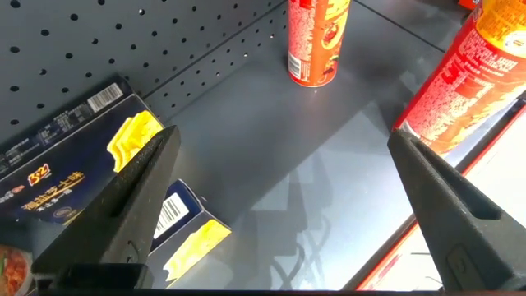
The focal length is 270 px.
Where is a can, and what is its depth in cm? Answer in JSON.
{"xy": [316, 16], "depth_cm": 26.1}
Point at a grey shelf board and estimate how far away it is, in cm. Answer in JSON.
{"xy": [283, 159], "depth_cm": 32.0}
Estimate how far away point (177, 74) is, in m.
0.319
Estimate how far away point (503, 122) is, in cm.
32.4
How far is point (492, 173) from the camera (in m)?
0.297
